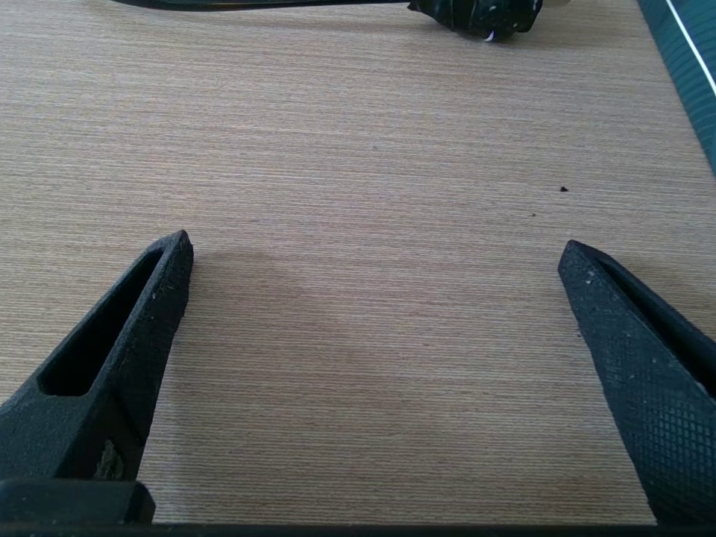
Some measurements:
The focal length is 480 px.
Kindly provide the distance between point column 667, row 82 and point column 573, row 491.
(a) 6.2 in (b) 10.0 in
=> a
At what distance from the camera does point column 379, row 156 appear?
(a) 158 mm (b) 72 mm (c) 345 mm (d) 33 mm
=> a
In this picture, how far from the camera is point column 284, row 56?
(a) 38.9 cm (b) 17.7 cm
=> b
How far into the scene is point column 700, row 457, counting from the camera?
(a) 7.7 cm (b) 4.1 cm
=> a
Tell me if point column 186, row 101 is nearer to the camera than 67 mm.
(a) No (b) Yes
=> a
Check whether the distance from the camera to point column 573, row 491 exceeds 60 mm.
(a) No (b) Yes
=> b
